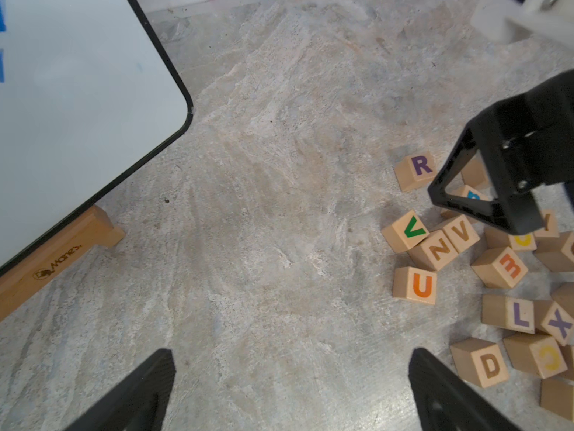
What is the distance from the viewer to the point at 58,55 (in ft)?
0.518

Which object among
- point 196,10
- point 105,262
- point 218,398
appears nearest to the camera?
point 218,398

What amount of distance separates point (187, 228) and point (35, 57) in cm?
16.0

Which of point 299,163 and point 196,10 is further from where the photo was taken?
point 196,10

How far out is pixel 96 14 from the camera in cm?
15.9

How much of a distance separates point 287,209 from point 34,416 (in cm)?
28.5

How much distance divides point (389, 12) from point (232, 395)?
495mm

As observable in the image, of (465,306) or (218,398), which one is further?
(465,306)

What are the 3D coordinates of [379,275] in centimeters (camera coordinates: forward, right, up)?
(26.7, 10.1, -6.2)

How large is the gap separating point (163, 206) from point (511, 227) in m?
0.293

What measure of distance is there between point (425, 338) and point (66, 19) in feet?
1.229

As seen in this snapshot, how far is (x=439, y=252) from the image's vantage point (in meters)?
0.247

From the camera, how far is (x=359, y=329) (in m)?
0.253

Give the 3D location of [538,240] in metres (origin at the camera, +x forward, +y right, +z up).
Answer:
(0.288, 0.300, -0.028)

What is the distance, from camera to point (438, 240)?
0.818ft

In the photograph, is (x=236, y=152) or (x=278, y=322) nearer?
(x=278, y=322)

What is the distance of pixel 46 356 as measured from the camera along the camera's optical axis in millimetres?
231

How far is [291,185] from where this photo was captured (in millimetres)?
286

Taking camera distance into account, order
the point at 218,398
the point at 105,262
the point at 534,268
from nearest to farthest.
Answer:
1. the point at 218,398
2. the point at 105,262
3. the point at 534,268

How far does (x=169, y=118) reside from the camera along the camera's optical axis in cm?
22.3

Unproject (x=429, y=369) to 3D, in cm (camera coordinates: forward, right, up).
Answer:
(8.1, 4.7, -4.8)

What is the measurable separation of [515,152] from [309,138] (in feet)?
0.667

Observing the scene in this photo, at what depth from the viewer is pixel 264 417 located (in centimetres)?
23.0
